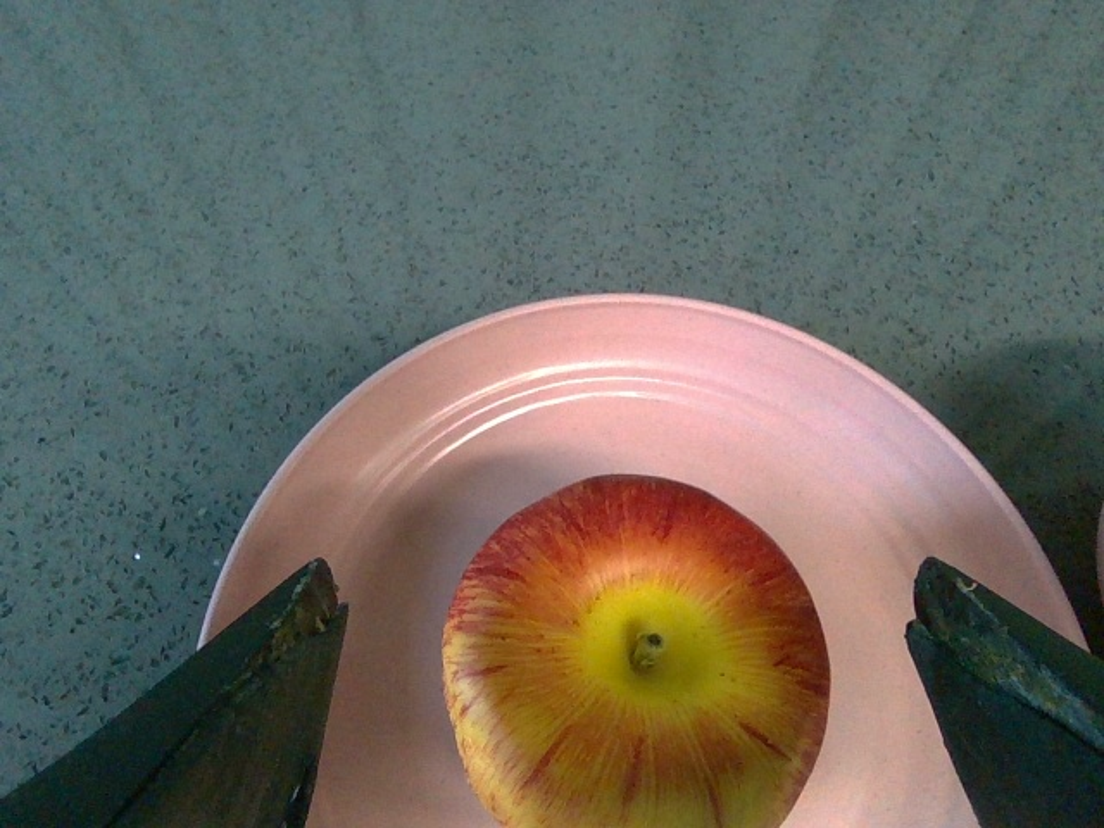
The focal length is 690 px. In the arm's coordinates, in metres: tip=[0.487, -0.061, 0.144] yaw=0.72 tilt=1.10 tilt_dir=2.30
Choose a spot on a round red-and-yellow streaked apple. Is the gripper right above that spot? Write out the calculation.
Round red-and-yellow streaked apple: at (633, 651)
Going straight down, the gripper lands at: (603, 603)
Error right in the picture ≈ 0.005 m
Error up in the picture ≈ -0.007 m
Picture right, in the arm's axes = (cos(yaw), sin(yaw)) = (cos(0.72), sin(0.72)) = (0.752, 0.659)
Picture up, in the arm's axes = (-sin(yaw), cos(yaw)) = (-0.659, 0.752)
Move = error right × picture right + error up × picture up = 0.005 × (0.752, 0.659) + (-0.007) × (-0.659, 0.752) = (0.008, -0.002) m
New position = tip + move = (0.487, -0.061) + (0.008, -0.002) = (0.495, -0.063) m
Distance to move = √(0.008² + (-0.002)²) = 0.008 m
Lined up (within 0.02 m)? 0.008 < 0.02, so yes
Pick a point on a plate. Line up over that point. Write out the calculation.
Plate: at (535, 397)
Going straight down, the gripper lands at: (603, 603)
Error right in the picture ≈ -0.013 m
Error up in the picture ≈ 0.076 m
Picture right, in the arm's axes = (cos(yaw), sin(yaw)) = (cos(0.72), sin(0.72)) = (0.752, 0.659)
Picture up, in the arm's axes = (-sin(yaw), cos(yaw)) = (-0.659, 0.752)
Move = error right × picture right + error up × picture up = -0.013 × (0.752, 0.659) + 0.076 × (-0.659, 0.752) = (-0.060, 0.049) m
New position = tip + move = (0.487, -0.061) + (-0.060, 0.049) = (0.427, -0.012) m
Distance to move = √((-0.060)² + 0.049²) = 0.077 m
Lined up already (within 0.02 m)? 0.077 ≥ 0.02, so no
